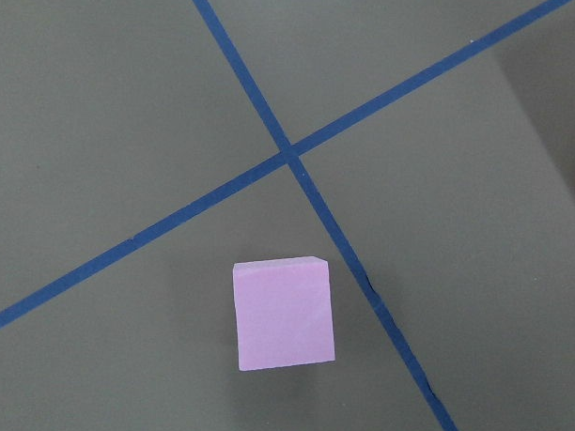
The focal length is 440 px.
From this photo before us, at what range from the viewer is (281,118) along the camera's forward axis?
0.336m

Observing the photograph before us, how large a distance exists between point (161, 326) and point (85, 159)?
0.443ft

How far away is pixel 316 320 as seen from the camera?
0.827ft

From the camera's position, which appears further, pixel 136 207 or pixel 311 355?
pixel 136 207

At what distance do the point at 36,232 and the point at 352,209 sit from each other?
0.768 feet

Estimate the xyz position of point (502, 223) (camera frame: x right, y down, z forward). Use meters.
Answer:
(0.173, 0.007, 0.349)

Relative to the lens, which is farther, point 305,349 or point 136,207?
point 136,207

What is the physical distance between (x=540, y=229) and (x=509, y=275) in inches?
1.82

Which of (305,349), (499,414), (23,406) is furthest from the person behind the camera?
(499,414)

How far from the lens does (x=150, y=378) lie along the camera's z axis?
321 mm

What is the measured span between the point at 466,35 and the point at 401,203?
0.147 meters

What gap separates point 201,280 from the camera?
32.7cm

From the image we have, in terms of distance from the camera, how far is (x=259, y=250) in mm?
331

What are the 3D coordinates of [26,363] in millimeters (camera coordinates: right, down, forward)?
(-187, 107, 313)

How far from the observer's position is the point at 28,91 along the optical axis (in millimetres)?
318

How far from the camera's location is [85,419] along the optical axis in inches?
12.43

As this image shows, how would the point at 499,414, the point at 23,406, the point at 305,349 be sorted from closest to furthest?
the point at 305,349 → the point at 23,406 → the point at 499,414

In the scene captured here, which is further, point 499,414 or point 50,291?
point 499,414

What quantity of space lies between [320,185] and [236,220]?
7.0cm

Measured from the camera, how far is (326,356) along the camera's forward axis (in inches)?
9.94

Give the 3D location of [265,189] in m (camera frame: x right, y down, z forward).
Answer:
(-0.017, -0.020, 0.333)

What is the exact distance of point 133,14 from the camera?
32.7 cm

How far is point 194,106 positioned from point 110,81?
6.3cm
